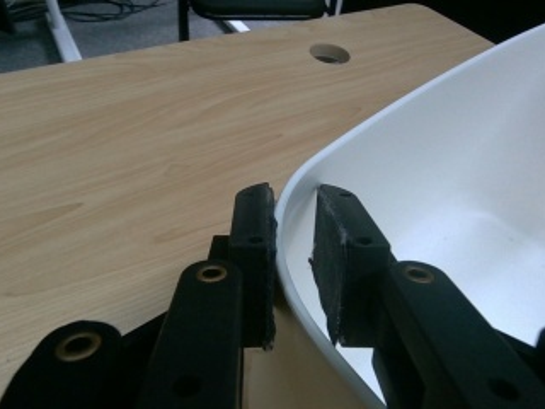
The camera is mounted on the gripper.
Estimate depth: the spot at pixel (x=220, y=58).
40.9 cm.
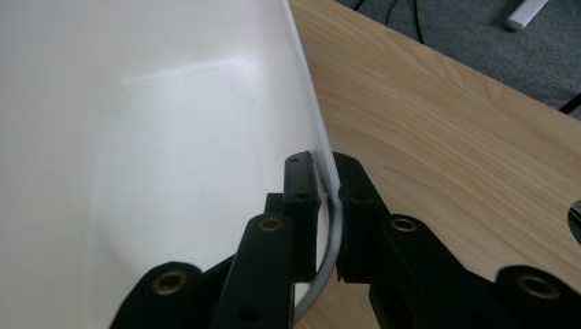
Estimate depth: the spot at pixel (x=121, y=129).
25.8 cm.
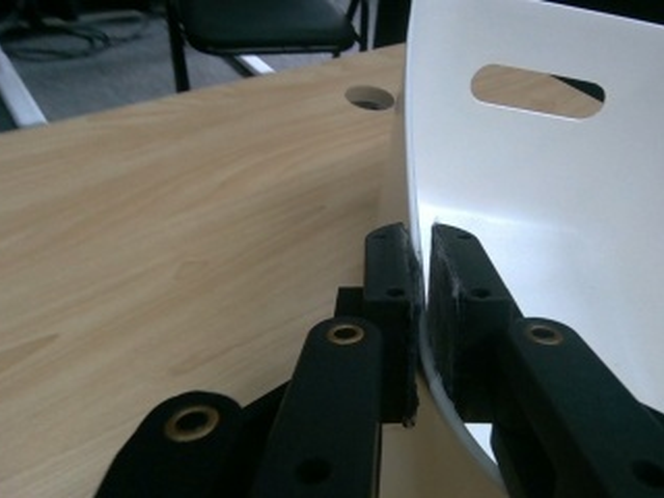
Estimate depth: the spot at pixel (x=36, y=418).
21.2 cm.
